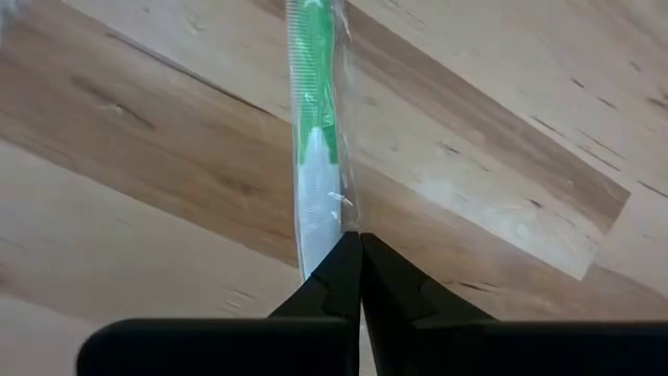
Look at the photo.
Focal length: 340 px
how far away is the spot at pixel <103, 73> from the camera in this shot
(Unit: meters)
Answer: Roughly 0.104 m.
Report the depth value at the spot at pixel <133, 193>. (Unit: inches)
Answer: Roughly 4.4 in.
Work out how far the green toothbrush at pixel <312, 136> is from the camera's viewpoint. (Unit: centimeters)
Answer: Roughly 11.7 cm.
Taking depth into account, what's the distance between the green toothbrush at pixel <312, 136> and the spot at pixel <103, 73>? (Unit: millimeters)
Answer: Roughly 68 mm.
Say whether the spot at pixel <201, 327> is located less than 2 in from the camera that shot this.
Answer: Yep.
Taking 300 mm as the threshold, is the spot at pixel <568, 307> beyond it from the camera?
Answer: Nope.
